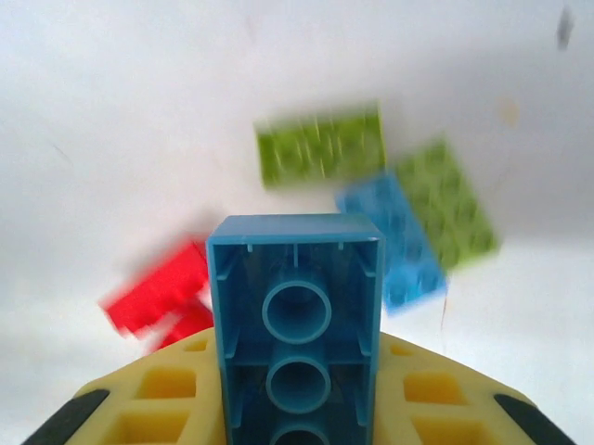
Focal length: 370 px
To push the lime green lego at (460, 235) toward the blue brick at (295, 278), should I put my hand on the left or right side of the lime green lego at (460, 235), as seen from the camera? Answer: Right
For someone standing opposite the camera and facing it, is the lime green lego at (460, 235) to their left or right of the blue brick at (295, 278)? Answer: Left
To focus on the lime green lego at (460, 235) instead of the blue brick at (295, 278), should a photographer set the lens farther or nearer? Answer: Farther
